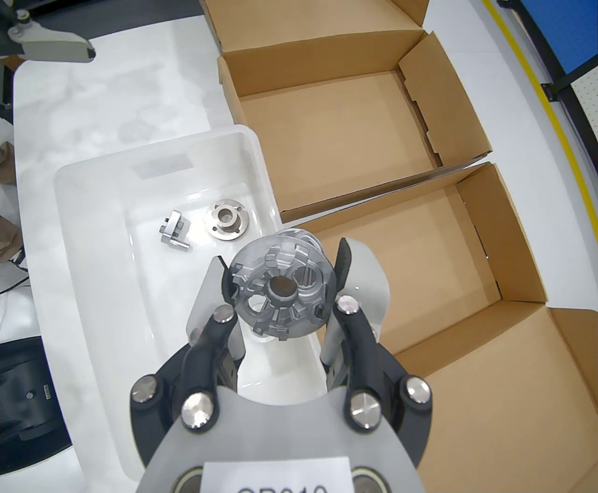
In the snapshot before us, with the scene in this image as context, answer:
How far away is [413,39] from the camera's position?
12.40 inches

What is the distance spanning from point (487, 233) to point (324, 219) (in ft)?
0.878

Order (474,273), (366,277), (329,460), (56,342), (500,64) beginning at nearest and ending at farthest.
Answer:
(329,460)
(366,277)
(56,342)
(474,273)
(500,64)

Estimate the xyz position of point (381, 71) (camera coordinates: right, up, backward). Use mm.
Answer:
(152, 296, -359)

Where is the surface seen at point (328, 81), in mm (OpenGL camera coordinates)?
(58, 263, -346)

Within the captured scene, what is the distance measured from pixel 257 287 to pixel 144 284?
9.34 inches

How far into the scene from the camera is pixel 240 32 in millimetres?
272

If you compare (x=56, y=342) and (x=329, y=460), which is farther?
(x=56, y=342)

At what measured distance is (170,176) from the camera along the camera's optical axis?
10.29 inches

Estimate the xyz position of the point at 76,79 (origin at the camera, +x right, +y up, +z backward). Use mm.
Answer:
(-321, 251, -303)

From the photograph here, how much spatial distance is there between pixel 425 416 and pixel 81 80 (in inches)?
20.48

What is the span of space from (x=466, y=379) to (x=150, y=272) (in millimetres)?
401

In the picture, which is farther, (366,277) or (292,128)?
(292,128)

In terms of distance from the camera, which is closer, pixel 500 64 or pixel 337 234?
pixel 337 234

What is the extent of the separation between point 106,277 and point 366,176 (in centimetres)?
36.2

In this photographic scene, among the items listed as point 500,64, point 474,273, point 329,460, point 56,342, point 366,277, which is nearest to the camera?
point 329,460

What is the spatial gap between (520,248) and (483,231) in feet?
0.171

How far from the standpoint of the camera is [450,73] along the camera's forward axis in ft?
0.954

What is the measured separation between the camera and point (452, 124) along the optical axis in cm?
30.8

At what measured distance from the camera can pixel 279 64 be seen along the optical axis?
0.974 feet

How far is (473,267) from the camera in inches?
13.44

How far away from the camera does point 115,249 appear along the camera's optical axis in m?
0.277

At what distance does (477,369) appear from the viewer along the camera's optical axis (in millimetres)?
251
